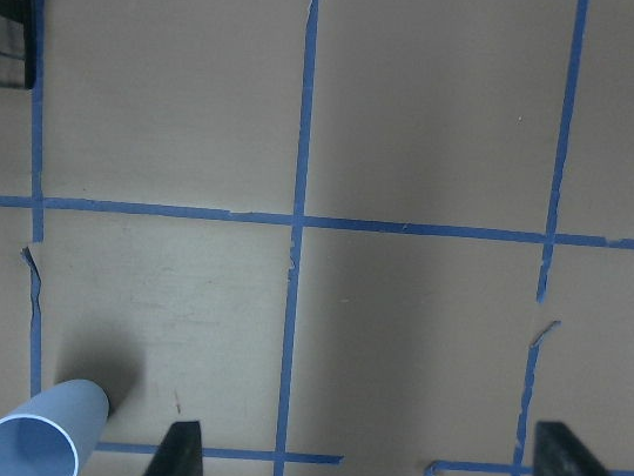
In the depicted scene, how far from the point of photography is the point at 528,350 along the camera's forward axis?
0.53m

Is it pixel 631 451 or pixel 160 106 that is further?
pixel 631 451

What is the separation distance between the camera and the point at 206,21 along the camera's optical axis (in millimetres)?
480

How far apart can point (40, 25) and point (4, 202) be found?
16.1 centimetres

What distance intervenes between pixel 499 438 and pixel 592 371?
0.11 m

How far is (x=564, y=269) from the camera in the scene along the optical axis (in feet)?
1.70

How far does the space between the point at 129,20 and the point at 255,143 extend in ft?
0.50

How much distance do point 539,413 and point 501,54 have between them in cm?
34.6

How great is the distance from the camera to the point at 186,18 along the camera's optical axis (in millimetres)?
479

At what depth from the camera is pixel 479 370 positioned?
1.738 feet

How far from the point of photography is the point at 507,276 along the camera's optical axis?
1.698 ft

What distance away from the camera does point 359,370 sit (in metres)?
0.53

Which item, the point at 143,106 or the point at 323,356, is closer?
the point at 143,106

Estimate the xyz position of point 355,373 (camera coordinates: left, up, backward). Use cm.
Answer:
(-3.7, -13.1, -52.8)

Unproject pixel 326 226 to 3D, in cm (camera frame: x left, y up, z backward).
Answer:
(-0.9, 1.1, -50.8)

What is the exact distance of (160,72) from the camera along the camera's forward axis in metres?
0.48

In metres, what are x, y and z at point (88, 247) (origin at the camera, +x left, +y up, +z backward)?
(0.211, -0.009, -0.505)

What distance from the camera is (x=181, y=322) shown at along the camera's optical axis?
0.52m

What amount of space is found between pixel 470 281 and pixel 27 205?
416 millimetres

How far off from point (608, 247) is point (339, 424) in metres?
0.31

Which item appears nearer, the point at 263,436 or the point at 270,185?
the point at 270,185
